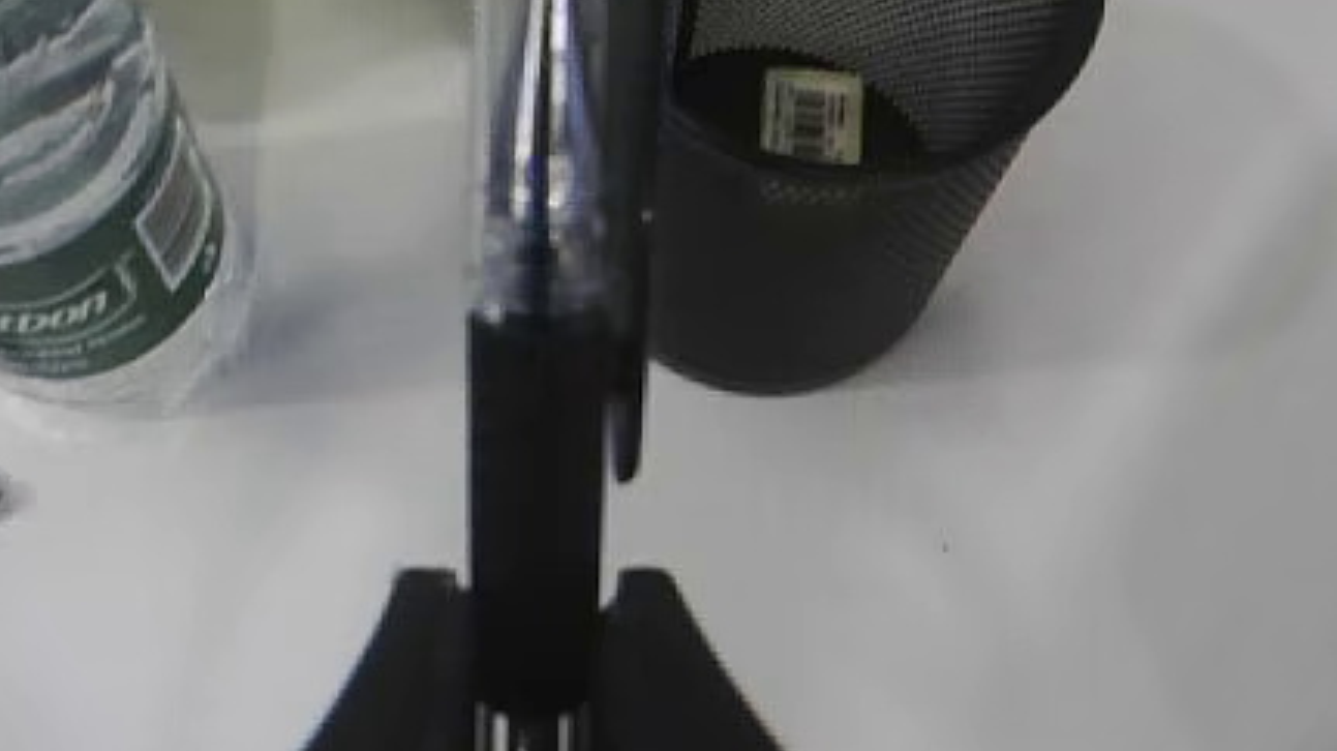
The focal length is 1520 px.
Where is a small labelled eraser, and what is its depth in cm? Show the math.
Pixel: (814, 110)
Edge pixels: (760, 112), (862, 120)
Span in pixels = √((862 - 760)² + (120 - 112)²) = 102 px
Physical span ≈ 2.2 cm
Depth = focal length · physical span / span in pixels = 1520 · 2.2 / 102 = 32.8 cm
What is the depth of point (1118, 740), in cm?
29.4
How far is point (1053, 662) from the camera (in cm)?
30.0
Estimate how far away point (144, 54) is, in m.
0.247
